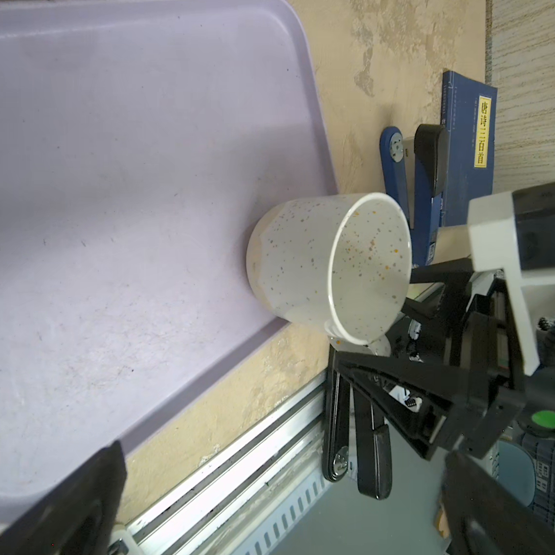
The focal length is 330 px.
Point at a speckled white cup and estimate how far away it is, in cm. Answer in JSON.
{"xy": [327, 257], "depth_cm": 18.5}
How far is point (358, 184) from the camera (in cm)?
33.6
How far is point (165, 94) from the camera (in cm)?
20.3
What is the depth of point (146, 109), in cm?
19.7
